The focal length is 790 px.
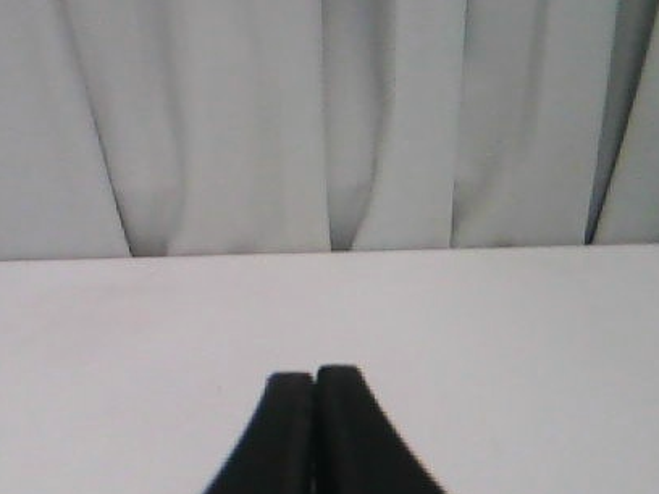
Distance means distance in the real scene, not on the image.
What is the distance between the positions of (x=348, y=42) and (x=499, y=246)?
218 mm

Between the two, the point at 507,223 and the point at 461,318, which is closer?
the point at 461,318

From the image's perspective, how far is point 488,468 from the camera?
425 millimetres

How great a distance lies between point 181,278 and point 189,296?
0.03 meters

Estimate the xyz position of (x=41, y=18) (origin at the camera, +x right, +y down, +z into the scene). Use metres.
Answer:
(-0.195, -0.155, 0.535)

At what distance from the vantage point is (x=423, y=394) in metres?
0.48

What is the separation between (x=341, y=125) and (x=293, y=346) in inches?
7.12

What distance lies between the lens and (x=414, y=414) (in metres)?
0.47

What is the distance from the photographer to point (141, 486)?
41.2 cm

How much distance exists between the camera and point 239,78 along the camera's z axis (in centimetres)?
57.3

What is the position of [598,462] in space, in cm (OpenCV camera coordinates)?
(14.4, 11.5, 43.1)

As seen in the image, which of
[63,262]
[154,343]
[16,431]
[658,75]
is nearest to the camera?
[16,431]

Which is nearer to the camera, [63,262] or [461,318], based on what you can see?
[461,318]

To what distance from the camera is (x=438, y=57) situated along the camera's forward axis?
1.865ft

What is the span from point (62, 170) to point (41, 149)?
2.1 centimetres

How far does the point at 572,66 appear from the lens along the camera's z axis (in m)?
0.59

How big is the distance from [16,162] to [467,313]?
0.35 m

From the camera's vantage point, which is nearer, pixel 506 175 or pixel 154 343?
pixel 154 343

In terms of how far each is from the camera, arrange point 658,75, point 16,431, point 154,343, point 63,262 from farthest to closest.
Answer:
point 63,262, point 658,75, point 154,343, point 16,431

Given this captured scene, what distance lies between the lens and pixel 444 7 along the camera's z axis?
55.0 cm

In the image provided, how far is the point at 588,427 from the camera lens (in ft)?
1.51

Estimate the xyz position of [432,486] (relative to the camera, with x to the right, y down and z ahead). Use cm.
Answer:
(1.1, 2.5, 8.2)

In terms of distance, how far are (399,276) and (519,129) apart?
0.484 ft
